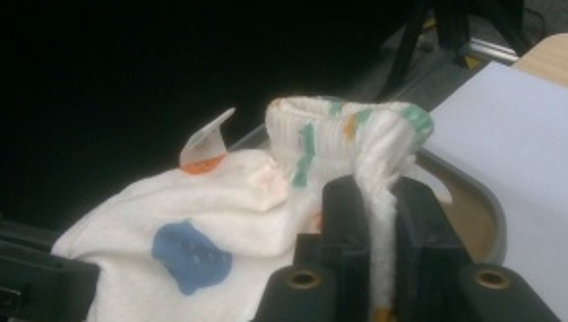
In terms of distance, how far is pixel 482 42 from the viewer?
1.399 metres

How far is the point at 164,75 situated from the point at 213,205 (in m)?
0.981

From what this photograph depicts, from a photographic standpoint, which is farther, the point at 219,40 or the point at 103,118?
the point at 219,40

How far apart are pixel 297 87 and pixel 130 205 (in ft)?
3.959

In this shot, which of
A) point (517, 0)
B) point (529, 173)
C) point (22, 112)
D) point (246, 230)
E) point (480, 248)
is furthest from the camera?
point (517, 0)

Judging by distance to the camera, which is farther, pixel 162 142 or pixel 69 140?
pixel 162 142

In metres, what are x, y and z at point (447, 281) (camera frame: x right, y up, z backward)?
(0.030, -0.022, -0.074)

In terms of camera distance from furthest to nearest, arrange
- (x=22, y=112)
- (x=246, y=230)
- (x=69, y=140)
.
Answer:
(x=69, y=140), (x=22, y=112), (x=246, y=230)

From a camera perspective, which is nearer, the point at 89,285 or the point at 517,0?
the point at 89,285

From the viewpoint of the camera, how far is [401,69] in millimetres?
1382

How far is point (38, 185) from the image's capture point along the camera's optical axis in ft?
3.345

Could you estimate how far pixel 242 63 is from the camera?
1190 mm

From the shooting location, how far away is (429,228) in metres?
0.079

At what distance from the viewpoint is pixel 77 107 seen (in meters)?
0.998

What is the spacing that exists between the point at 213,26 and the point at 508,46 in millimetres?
951

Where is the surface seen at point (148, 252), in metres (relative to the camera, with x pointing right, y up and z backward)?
(-0.047, -0.032, -0.154)

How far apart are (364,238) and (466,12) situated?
1496 millimetres

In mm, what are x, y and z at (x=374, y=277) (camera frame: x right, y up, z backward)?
(19, -25, -87)

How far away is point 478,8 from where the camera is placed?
133.4cm

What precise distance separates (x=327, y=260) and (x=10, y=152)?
1057 millimetres

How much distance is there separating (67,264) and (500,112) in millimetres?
343

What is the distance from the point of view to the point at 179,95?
1.123 metres

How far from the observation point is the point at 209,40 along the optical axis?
3.618 feet
